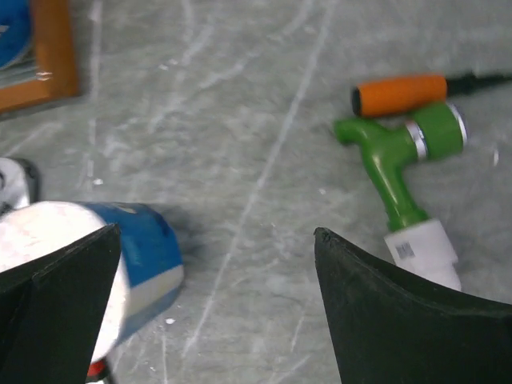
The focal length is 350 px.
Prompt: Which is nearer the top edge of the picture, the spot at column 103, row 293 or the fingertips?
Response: The fingertips

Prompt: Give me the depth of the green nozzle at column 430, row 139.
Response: 23.7cm

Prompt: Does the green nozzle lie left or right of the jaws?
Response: Right

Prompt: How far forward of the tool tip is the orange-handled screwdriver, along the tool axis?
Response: 13.4cm

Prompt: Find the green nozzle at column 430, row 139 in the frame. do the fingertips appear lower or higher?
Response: Lower

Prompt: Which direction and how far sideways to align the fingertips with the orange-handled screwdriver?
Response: 12.4cm right

